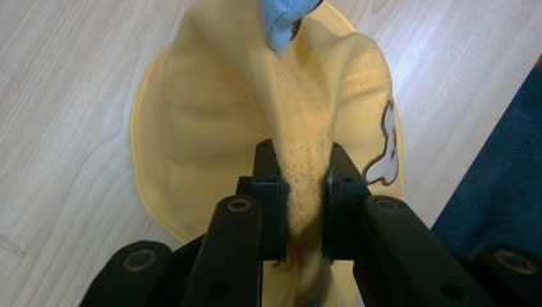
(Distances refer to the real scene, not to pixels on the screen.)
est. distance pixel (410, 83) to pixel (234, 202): 18.4 centimeters.
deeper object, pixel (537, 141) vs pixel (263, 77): Pixel (537, 141).
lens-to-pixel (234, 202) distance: 7.7 centimeters.
